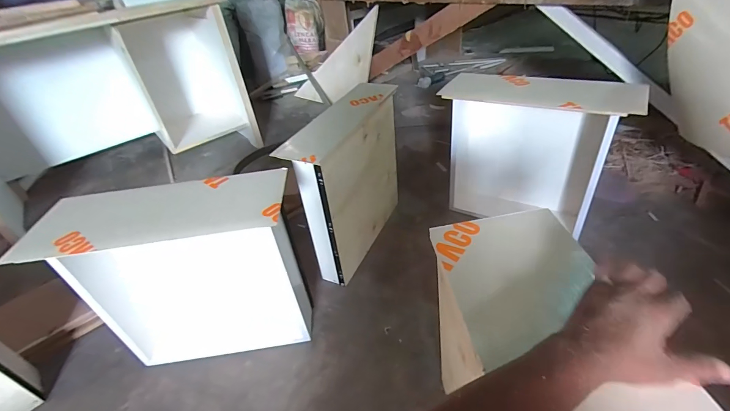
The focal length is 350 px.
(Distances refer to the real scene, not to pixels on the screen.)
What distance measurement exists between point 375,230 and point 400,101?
1418 mm

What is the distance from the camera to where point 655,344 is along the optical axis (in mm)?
324

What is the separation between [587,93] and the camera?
891 millimetres

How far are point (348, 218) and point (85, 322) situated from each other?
0.884 metres

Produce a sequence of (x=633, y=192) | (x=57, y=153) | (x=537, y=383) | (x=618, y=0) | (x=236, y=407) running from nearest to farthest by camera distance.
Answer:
(x=537, y=383)
(x=236, y=407)
(x=618, y=0)
(x=633, y=192)
(x=57, y=153)

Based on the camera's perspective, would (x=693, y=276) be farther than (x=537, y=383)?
Yes

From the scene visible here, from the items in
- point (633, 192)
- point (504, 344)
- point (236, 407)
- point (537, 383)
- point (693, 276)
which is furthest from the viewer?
point (633, 192)

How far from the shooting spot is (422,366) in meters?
0.843

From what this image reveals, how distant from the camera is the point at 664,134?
1.526m

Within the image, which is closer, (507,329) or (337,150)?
(507,329)

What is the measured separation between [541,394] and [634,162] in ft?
5.058

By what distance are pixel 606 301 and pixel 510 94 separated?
0.801m

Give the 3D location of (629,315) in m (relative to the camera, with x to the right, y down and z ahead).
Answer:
(0.257, 0.107, 0.338)

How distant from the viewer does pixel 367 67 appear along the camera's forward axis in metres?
2.262

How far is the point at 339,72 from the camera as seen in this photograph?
2.374 meters

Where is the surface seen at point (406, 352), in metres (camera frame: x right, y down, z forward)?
(0.105, 0.376, 0.889)

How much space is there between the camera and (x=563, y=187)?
1.164 metres

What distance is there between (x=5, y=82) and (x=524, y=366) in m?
2.271

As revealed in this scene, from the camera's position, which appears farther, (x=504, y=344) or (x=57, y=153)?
(x=57, y=153)

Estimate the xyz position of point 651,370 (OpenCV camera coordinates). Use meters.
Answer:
(0.263, 0.152, 0.319)

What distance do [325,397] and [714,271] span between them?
1.134 metres

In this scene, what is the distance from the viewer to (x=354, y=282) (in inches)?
43.59

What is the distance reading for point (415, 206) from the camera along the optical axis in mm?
1401
